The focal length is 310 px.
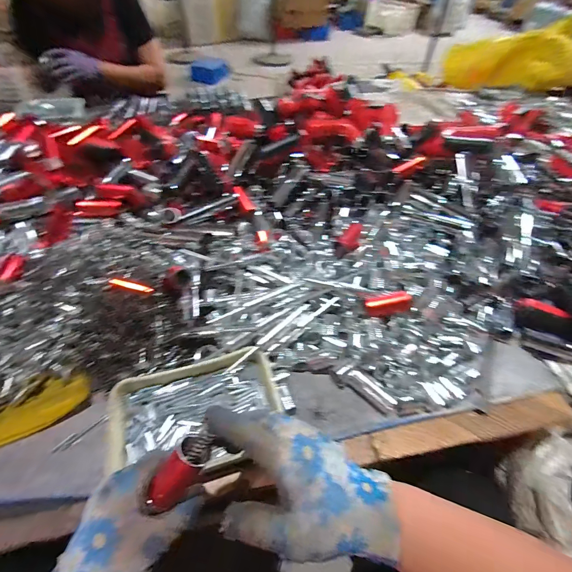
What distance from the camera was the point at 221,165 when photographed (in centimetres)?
66.5

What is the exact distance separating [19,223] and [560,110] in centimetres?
160.7

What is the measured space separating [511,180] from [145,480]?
79.2 centimetres

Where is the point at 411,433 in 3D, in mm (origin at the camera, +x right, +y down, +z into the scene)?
(170, 200, 421)

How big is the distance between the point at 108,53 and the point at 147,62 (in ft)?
0.477

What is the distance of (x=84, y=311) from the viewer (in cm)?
46.8

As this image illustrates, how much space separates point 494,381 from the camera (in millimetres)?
466

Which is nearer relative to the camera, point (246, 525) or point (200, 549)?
point (246, 525)

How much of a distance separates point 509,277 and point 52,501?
743mm

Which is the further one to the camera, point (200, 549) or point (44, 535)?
point (200, 549)

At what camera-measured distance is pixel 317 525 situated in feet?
0.701

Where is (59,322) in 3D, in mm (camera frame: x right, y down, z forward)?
(-334, 53, 455)

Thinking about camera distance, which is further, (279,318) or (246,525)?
(279,318)

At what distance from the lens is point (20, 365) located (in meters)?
0.422

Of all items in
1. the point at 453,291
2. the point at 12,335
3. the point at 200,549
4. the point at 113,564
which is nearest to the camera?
the point at 113,564

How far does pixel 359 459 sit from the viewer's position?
0.391 m

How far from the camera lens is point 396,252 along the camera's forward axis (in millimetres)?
540

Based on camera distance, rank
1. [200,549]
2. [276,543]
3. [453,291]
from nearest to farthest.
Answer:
[276,543] → [453,291] → [200,549]

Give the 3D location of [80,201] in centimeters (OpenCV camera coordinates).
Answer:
(-37.2, -15.3, 56.0)

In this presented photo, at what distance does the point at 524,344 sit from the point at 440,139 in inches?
16.97

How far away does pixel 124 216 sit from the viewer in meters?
0.569

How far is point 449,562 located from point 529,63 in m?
1.850

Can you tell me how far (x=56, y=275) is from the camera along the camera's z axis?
47.4 cm
